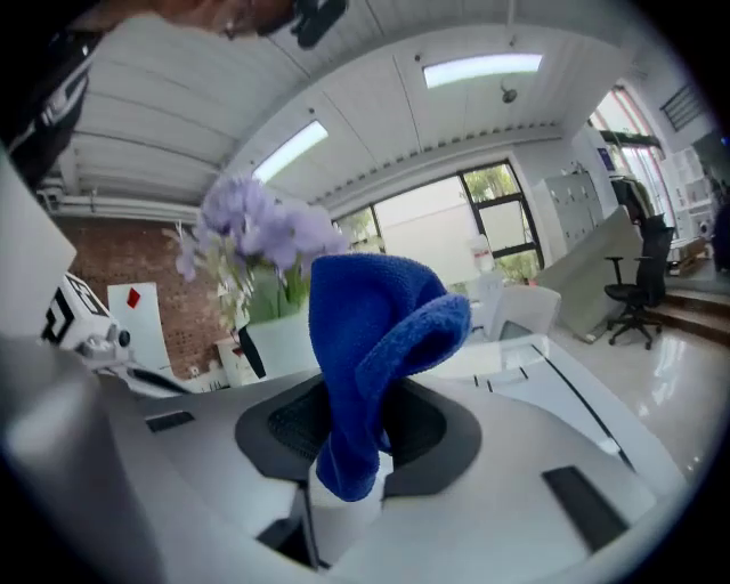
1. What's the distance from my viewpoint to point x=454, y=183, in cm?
About 247.8 cm.
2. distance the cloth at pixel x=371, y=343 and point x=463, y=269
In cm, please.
Just about 303.8 cm.
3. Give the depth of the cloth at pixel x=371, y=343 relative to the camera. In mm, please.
It's roughly 71 mm from the lens.
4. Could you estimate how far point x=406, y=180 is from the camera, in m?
About 2.576 m.
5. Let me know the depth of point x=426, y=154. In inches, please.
Looks like 89.0 in.
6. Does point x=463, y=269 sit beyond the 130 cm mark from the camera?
yes
